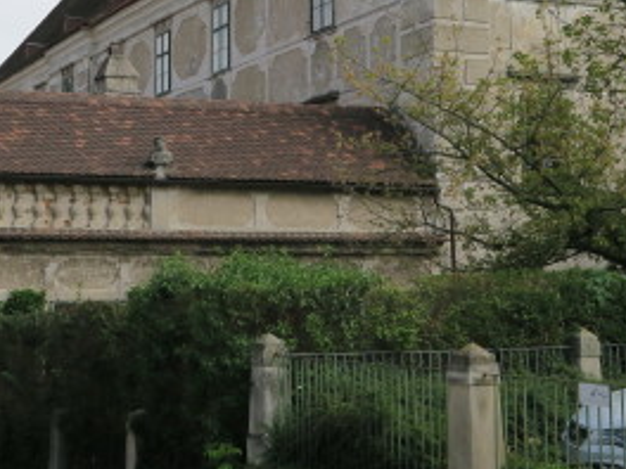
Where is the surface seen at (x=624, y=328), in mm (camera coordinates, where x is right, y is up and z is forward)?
(3482, -1032, 15740)

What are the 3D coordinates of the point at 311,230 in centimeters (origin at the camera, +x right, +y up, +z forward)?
(-2, 6, 2226)

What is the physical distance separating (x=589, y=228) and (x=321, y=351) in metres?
5.69

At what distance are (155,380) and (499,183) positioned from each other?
618 centimetres

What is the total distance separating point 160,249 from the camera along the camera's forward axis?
21136mm

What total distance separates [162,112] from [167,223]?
2.76 m

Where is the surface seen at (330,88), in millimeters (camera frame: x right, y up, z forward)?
(358, 2925, 27469)

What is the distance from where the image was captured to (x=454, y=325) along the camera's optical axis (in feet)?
47.9

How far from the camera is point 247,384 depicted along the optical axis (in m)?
13.0

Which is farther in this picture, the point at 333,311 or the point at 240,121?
the point at 240,121

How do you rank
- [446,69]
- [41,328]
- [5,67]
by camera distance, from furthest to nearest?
[5,67] > [446,69] > [41,328]

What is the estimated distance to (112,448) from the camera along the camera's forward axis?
15.2 meters

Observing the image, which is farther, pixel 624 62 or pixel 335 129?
pixel 335 129

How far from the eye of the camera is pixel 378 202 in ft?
73.7

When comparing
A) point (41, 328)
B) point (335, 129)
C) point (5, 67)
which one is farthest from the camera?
point (5, 67)

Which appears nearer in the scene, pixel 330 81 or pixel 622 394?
pixel 622 394

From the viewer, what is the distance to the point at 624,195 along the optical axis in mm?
17668

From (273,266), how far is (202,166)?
6651 mm

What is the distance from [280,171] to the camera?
22.3 metres

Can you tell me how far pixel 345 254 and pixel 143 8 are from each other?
17421 mm

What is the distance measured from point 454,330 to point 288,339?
211 centimetres

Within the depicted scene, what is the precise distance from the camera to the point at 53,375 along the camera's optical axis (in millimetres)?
16230

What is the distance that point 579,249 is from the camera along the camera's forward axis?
59.6ft
